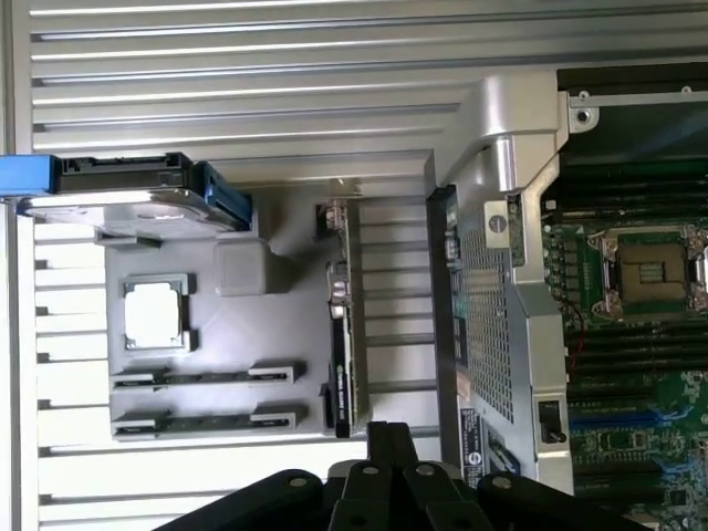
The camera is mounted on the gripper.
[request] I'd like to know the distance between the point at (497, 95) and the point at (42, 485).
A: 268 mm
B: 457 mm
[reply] B
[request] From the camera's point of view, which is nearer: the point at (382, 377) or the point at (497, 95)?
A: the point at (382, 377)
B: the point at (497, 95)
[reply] B
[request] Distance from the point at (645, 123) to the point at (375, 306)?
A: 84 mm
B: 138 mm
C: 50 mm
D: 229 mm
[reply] D
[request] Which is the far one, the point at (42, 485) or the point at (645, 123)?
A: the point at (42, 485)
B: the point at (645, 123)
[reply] A
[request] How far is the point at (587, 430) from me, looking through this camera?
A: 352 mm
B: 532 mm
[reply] A
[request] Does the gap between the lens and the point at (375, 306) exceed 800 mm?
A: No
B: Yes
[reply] A
